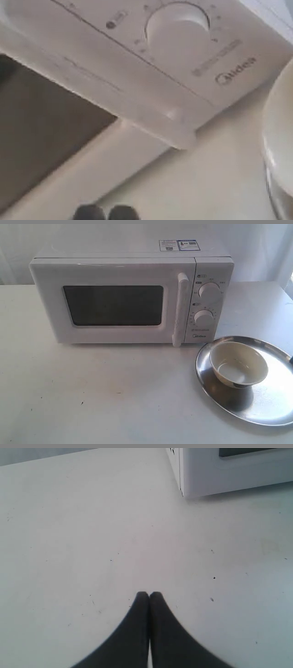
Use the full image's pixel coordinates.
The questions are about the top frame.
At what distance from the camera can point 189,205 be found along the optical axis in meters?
0.466

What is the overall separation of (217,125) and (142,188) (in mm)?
105

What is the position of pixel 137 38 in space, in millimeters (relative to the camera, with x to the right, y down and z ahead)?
(-7, -52, 378)

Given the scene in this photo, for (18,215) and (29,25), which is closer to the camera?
(29,25)

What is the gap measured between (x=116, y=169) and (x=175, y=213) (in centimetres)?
7.8

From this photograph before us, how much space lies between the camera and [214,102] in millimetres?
444

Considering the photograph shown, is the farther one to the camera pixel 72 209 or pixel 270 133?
pixel 72 209

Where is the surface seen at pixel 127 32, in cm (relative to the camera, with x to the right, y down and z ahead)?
(-1.4, -5.6, 37.3)

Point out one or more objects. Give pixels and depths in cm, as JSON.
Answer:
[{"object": "door", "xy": [4, 137], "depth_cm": 47.7}]

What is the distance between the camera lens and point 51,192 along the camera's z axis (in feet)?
1.779

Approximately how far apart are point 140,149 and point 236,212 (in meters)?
0.114

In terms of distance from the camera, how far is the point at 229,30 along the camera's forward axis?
38.3 centimetres

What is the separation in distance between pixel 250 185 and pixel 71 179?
19.1cm

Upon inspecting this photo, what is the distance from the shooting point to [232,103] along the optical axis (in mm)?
448

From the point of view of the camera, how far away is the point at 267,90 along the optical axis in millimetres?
457

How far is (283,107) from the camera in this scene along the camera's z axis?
0.363m

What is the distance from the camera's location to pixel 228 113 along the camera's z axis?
48.3 cm

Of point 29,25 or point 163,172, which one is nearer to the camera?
point 29,25
